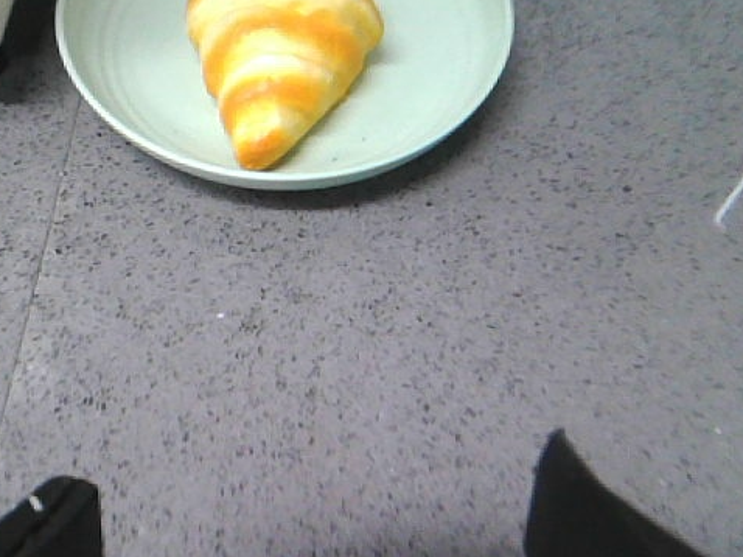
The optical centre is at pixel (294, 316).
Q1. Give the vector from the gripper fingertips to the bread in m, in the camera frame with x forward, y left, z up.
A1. (0.188, 0.007, 0.145)

